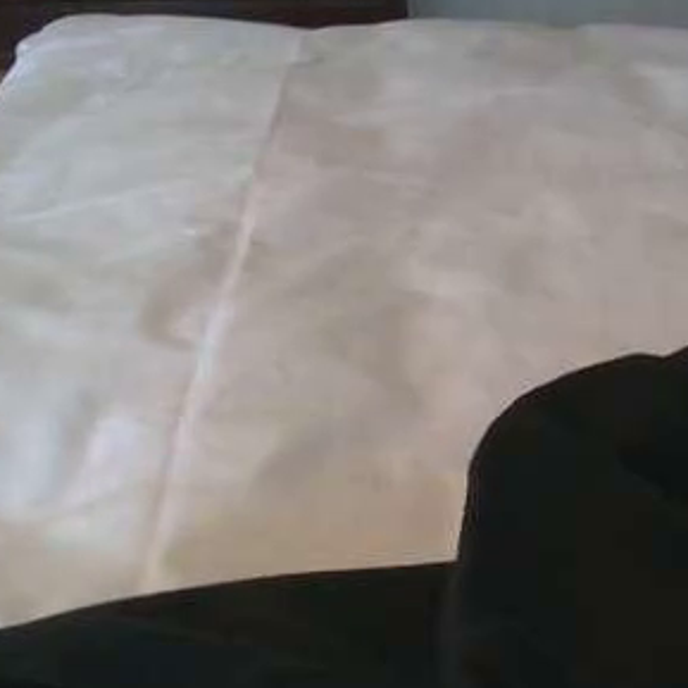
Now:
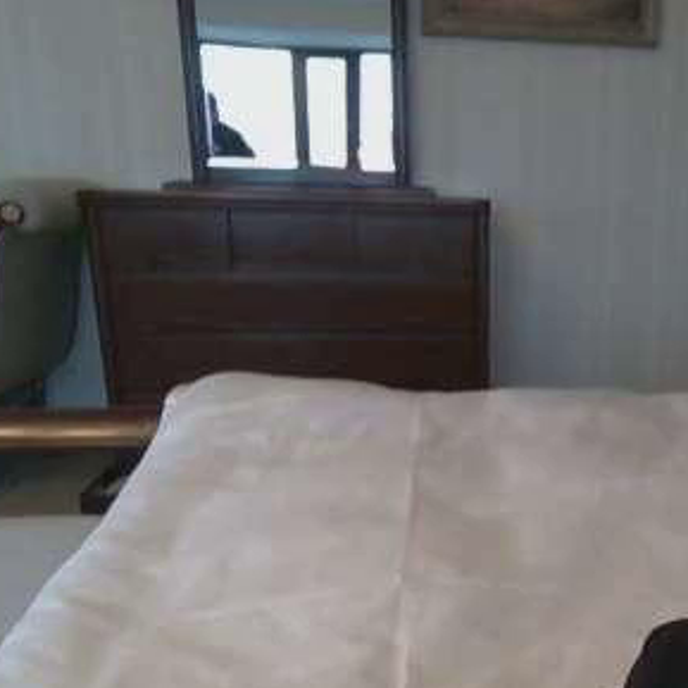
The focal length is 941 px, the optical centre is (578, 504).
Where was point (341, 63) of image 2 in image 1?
out of view
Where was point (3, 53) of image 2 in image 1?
out of view
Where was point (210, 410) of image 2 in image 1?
[60, 45]
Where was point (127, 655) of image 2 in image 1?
out of view
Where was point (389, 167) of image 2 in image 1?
out of view
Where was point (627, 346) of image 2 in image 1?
[566, 14]
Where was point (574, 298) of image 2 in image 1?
out of view
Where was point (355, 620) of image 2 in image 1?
[199, 207]
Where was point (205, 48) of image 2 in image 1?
out of view
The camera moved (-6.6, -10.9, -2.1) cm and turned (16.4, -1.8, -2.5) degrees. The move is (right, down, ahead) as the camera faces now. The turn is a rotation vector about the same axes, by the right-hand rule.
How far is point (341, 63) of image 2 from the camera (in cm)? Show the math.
Same point in image 1: out of view, so can't triangulate
Depth ≈ 300.5 cm
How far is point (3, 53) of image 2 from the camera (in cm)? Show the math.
Same point in image 1: out of view, so can't triangulate
Depth ≈ 284.8 cm
